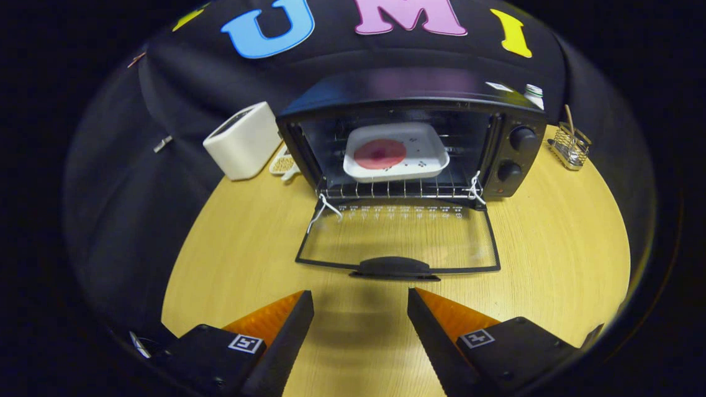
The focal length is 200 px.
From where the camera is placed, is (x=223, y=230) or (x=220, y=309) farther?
(x=223, y=230)

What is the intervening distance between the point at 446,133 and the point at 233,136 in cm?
47.5

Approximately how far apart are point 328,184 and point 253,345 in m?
0.30

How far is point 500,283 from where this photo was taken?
0.20m

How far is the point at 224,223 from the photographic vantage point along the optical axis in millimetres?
431

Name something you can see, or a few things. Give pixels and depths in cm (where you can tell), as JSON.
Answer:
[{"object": "dark handle", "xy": [395, 268], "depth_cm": 22.8}, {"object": "round wooden table", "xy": [547, 258]}, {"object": "black toaster oven", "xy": [413, 85], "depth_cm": 21.6}, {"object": "wire holder", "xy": [569, 145]}, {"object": "white box-shaped appliance", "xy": [243, 140], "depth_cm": 43.1}]

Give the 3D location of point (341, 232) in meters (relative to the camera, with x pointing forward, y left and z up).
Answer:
(0.331, 0.019, -0.064)

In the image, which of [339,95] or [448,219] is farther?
[448,219]

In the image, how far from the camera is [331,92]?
0.25 metres

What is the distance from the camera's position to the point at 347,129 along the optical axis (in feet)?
1.34

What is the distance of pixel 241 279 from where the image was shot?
1.014ft

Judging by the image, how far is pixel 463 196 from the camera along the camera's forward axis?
0.858ft

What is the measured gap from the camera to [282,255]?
330 mm

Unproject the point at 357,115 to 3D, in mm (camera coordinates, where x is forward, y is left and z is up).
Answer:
(212, -4, 108)

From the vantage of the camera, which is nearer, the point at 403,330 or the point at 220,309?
the point at 403,330

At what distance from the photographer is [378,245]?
0.982 ft

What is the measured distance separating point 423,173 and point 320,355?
0.33m

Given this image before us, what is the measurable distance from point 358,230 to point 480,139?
249 millimetres
